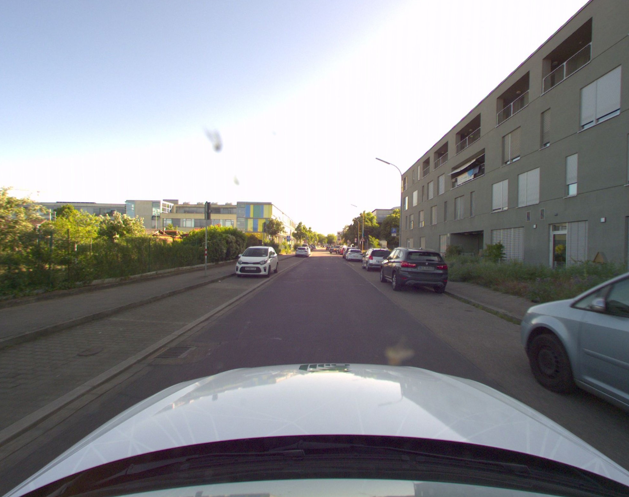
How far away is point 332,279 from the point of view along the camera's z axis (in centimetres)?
1464

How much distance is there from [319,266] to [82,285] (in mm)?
16716

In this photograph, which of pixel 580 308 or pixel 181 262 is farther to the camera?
pixel 181 262

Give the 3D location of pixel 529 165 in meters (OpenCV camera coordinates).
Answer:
(15.37, -5.87, 21.83)

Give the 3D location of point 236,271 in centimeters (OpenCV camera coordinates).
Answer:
(-423, 122, 1707)

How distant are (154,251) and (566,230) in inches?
893

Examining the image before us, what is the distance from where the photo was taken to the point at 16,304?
658 cm

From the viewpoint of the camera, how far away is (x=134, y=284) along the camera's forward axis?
10.5 metres

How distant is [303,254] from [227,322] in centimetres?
3710

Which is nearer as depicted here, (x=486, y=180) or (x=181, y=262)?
(x=181, y=262)

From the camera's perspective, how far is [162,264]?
13551 mm

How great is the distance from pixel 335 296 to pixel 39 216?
9.09m

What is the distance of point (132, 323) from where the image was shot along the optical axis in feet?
20.3

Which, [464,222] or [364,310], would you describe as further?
[464,222]

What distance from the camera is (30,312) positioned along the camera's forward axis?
243 inches

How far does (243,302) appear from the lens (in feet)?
29.0

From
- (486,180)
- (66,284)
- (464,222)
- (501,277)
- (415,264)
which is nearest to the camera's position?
(66,284)

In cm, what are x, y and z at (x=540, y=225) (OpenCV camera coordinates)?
(1524, -151, 2060)

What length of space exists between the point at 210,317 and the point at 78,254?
454cm

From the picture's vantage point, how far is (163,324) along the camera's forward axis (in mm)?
6173

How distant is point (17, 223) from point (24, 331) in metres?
6.48

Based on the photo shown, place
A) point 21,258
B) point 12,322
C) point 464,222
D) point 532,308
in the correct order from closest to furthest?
point 532,308 < point 12,322 < point 21,258 < point 464,222

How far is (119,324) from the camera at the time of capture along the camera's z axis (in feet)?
19.8
